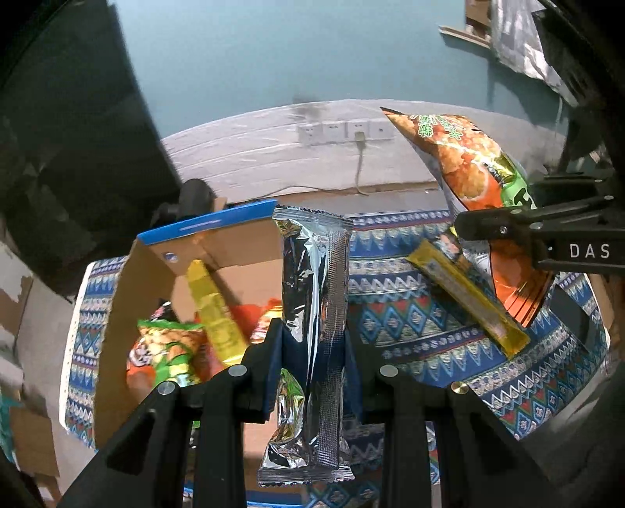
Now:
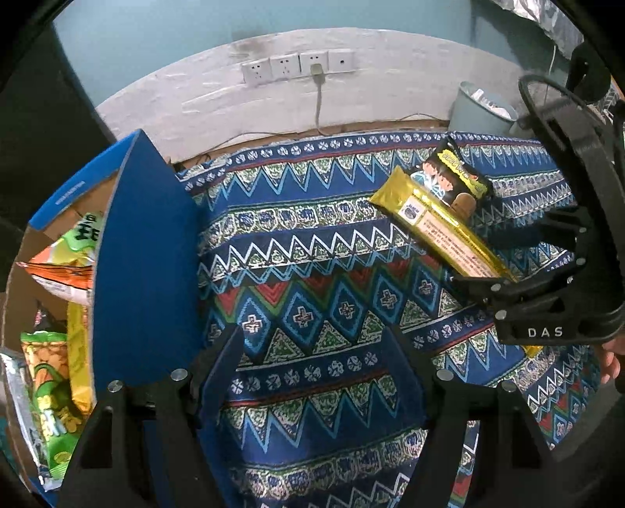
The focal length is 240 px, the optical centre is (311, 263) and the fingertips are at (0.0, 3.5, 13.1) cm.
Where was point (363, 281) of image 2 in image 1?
[402, 307]
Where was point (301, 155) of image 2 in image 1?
[365, 226]
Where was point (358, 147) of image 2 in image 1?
[400, 222]
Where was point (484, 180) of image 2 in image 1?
[481, 244]
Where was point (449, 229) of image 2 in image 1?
[453, 277]
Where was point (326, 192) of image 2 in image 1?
[381, 252]
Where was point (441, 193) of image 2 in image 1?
[451, 255]
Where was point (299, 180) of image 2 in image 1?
[364, 243]
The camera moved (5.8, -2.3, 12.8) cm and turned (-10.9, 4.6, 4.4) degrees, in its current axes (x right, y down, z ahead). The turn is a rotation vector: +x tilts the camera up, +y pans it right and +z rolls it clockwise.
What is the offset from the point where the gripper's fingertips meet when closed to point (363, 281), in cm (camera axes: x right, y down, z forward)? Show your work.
In image 1: (402, 307)
Lens distortion: too large to triangulate
Estimated depth ≈ 18.7 cm
Right of the camera = (x - centre x) * depth / focal length = (363 - 311) * 18.7 / 240 = 4.1 cm
Down from the camera = (y - centre y) * depth / focal length = (281 - 263) * 18.7 / 240 = 1.4 cm
Offset = (right, down, depth) - fingertips = (4.1, 1.4, 18.7) - (0.0, 3.5, 13.1) = (4.1, -2.1, 5.6) cm
Between the fingers? no
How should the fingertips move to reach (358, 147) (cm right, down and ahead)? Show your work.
In image 1: (400, 222)
Lens distortion: too large to triangulate
Estimated depth ≈ 23.0 cm
Right of the camera ≈ 5.0 cm
Down from the camera ≈ -12.2 cm
Offset = (right, down, depth) - fingertips = (5.0, -12.2, 23.0) - (0.0, 3.5, 13.1) = (5.0, -15.7, 9.9) cm
Between the fingers? no
